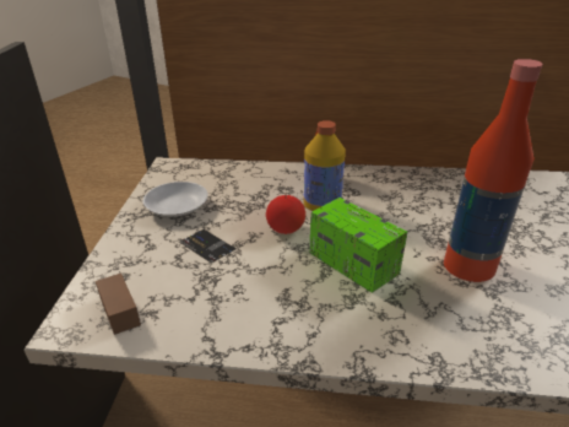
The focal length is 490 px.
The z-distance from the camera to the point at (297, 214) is 80.3 cm.
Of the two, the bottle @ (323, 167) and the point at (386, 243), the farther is the bottle @ (323, 167).
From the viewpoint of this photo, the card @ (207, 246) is 80.6 cm away.
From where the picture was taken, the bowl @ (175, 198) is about 93.2 cm away.
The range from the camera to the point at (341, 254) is 72.8 cm.
